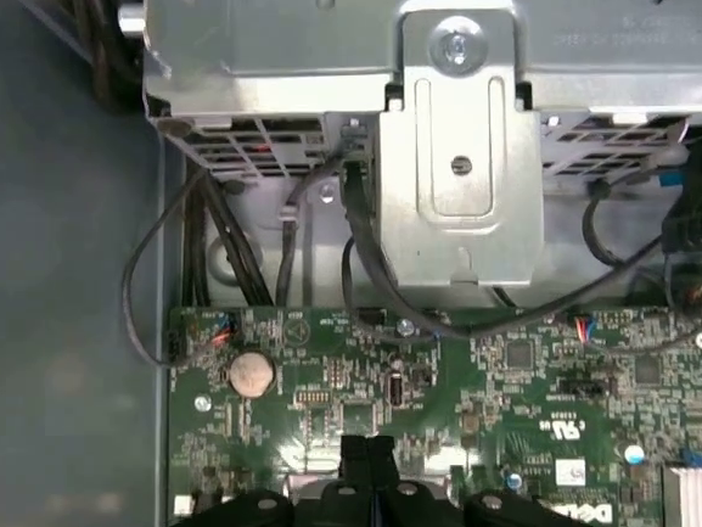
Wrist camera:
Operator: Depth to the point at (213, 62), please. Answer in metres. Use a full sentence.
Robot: The distance between the lens and the point at (213, 62) is 0.15 metres.
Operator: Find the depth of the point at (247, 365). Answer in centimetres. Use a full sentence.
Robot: Seen from the camera, the point at (247, 365) lies at a depth of 22 centimetres.
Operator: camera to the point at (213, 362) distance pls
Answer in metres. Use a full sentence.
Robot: Looking through the camera, the point at (213, 362) is about 0.22 metres away.
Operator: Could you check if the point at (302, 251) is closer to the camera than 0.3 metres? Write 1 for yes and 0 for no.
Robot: 1
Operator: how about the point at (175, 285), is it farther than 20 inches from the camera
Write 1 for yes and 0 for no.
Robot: 0
